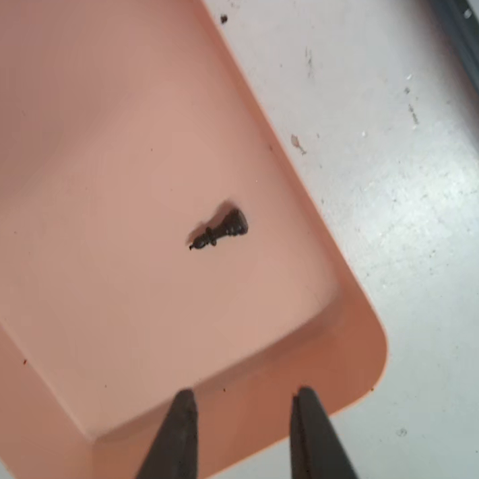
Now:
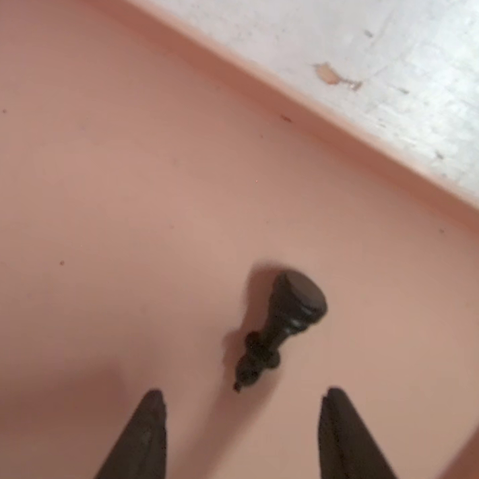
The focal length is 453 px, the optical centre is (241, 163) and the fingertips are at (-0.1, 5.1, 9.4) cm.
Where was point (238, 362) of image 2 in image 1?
[197, 237]
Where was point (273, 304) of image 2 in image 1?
[226, 219]
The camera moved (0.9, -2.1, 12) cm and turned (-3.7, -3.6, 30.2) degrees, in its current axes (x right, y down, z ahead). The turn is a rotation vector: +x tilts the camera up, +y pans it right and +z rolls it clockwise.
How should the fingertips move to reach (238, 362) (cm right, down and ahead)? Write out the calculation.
Match in image 1: (197, 237)
Lens distortion: small
Without the rotation = (197, 237) rotated by (3.7, 3.6, -30.2) degrees = (260, 213)
Disparity in y = 213 − 362 = -149 px
Pixels from centre = 213 − 163 = 50 px
Depth = (focal length × move down − pixels from centre × move ahead) / disparity = (453 × (-2.1) − 50 × 12) / (-149) = (-951.3 − 600) / (-149) = -1551.3 / (-149) = 10.4 cm
Right of the camera ≈ -0.1 cm
Down from the camera ≈ 4.3 cm
From the fingertips = (right, down, depth) − fingertips = (-0.1, 4.3, 10.4) − (-0.1, 5.1, 9.4) = (0.0, -0.8, 1.0) cm
Would the fingertips close on that exact spot? maybe
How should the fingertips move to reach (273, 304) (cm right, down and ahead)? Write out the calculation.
Match in image 1: (226, 219)
Lens distortion: small
Without the rotation = (226, 219) rotated by (3.7, 3.6, -30.2) degrees = (276, 184)
Disparity in y = 184 − 304 = -120 px
Pixels from centre = 184 − 163 = 21 px
Depth = (focal length × move down − pixels from centre × move ahead) / disparity = (453 × (-2.1) − 21 × 12) / (-120) = (-951.3 − 252) / (-120) = -1203.3 / (-120) = 10.0 cm
Right of the camera ≈ 0.7 cm
Down from the camera ≈ 2.9 cm
From the fingertips = (right, down, depth) − fingertips = (0.7, 2.9, 10.0) − (-0.1, 5.1, 9.4) = (0.8, -2.2, 0.6) cm
Would the fingertips close on that exact spot? maybe
